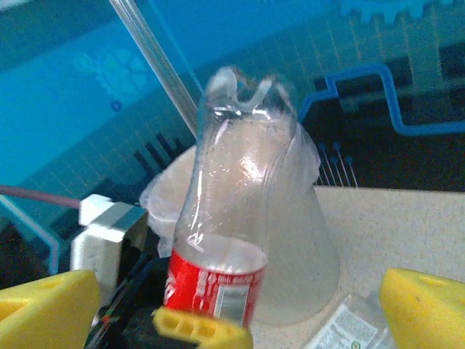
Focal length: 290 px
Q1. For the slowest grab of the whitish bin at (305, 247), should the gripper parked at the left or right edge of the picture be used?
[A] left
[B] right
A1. [A] left

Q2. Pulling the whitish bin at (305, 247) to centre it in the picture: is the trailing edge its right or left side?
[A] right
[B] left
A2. [A] right

